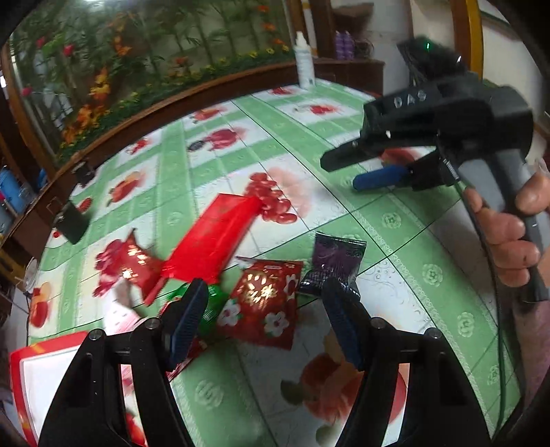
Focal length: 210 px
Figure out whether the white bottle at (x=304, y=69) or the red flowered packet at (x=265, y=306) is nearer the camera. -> Looks like the red flowered packet.
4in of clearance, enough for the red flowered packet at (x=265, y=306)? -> Yes
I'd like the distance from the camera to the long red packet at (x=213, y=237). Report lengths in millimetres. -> Close to 183mm.
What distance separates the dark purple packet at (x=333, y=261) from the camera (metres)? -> 0.154m from the camera.
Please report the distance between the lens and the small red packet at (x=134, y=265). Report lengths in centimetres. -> 16.4cm from the camera.
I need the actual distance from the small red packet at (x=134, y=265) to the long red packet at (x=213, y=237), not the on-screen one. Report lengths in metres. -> Roughly 0.079m in a straight line.
